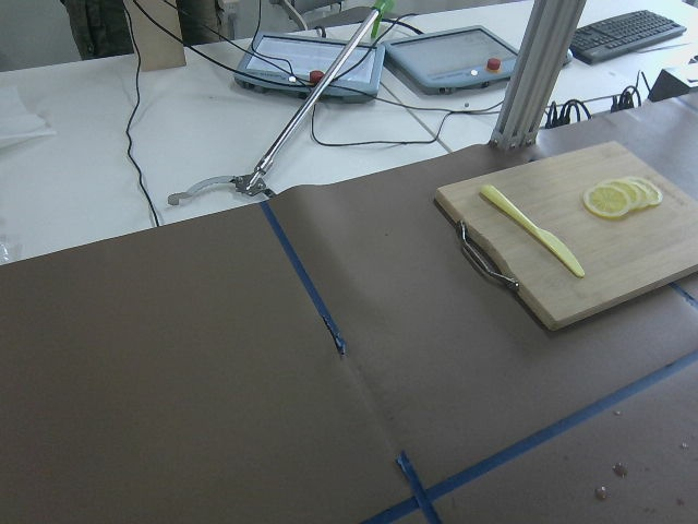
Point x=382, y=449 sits 0.439 metres from the camera.
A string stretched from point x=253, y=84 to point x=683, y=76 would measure 0.906 metres.
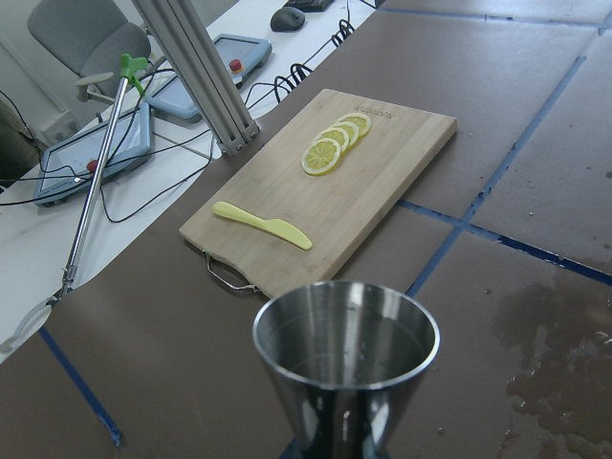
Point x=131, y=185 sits 0.956 metres from the camera.
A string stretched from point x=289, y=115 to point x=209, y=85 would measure 0.150 metres.
